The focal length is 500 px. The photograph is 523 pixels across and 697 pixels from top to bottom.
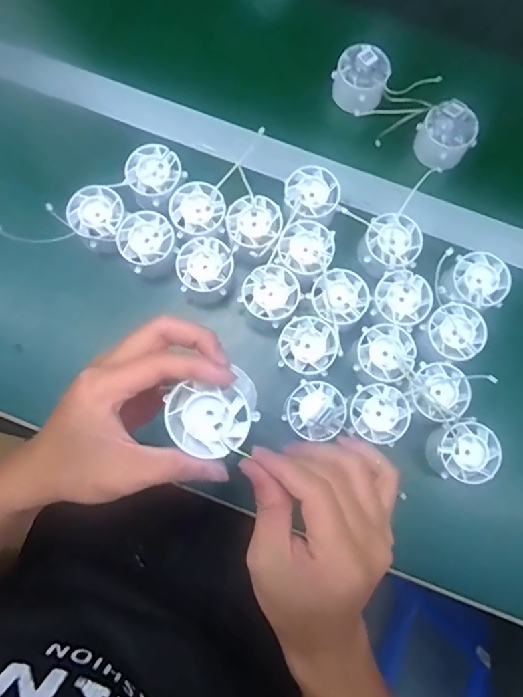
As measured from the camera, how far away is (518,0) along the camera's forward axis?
2.123 feet

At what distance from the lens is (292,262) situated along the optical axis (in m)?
0.447

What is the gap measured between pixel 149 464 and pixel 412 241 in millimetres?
298

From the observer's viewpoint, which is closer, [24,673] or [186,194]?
[24,673]

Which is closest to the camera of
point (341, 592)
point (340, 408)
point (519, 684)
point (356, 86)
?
point (341, 592)

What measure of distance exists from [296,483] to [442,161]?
358 mm

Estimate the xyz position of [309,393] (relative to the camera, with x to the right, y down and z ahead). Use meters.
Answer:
(0.039, 0.037, 0.412)

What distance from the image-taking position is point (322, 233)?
1.460 feet

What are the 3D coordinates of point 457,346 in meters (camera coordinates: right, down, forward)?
(0.168, -0.001, 0.432)

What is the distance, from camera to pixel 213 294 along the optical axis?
441 millimetres

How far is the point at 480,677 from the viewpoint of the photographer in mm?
711

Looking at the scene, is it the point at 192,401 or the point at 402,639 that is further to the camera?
the point at 402,639

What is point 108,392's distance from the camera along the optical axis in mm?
278

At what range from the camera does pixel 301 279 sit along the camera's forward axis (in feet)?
1.439

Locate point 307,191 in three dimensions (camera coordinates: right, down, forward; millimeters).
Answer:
(42, -141, 453)

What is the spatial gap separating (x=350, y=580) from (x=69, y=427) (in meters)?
0.176

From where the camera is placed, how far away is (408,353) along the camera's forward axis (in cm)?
42.6

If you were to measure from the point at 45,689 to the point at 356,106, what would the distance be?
1.733ft

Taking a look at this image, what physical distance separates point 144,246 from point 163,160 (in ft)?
0.273

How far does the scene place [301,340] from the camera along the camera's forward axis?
0.432 meters

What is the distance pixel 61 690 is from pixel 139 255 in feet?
1.032

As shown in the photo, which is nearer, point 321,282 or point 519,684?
point 321,282

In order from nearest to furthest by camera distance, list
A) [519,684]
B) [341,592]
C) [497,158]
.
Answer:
[341,592] < [519,684] < [497,158]
